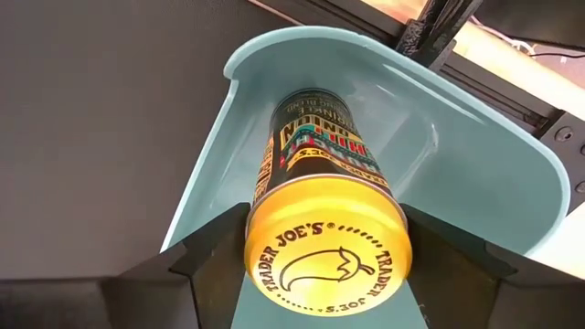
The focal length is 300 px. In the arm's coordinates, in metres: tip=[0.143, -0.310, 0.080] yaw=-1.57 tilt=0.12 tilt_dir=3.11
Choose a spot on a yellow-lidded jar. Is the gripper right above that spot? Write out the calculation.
Yellow-lidded jar: pixel (325, 239)
Spot straight below the gripper: (322, 215)
Error right in the image ≈ -0.002 m
Error up in the image ≈ 0.016 m (measured parallel to the ground, though from here the point appears below the landing spot)
Image right, in the arm's axes = (cos(yaw), sin(yaw)) = (cos(-1.57), sin(-1.57)) = (0.001, -1.000)
Image up, in the arm's axes = (-sin(yaw), cos(yaw)) = (1.000, 0.001)
Move = error right × image right + error up × image up = -0.002 × (0.001, -1.000) + 0.016 × (1.000, 0.001) = (0.016, 0.002) m
Target = tip + move = (0.143, -0.310) + (0.016, 0.002) = (0.159, -0.308) m
Length of the move = √(0.016² + 0.002²) = 0.016 m
Lined up (within 0.02 m)? 0.016 < 0.02, so yes
